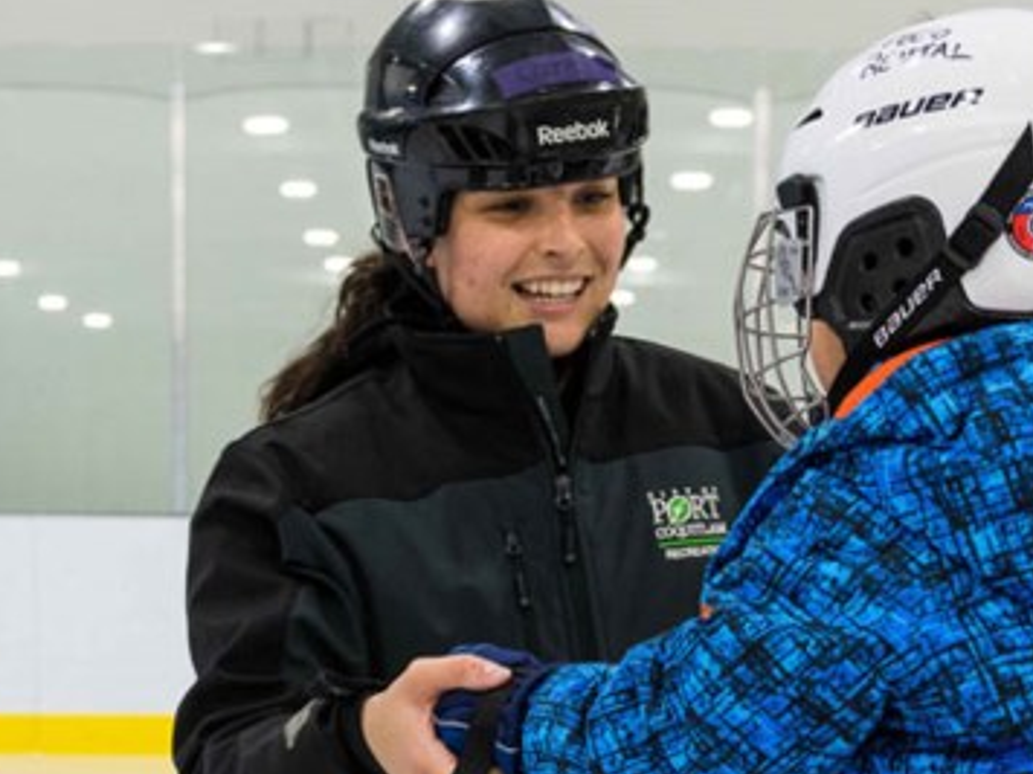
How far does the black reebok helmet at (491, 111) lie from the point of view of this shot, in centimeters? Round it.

237 centimeters.

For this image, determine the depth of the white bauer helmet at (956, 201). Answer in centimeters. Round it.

190 centimeters.

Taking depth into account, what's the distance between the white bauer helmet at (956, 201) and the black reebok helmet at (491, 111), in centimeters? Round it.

56 centimeters.

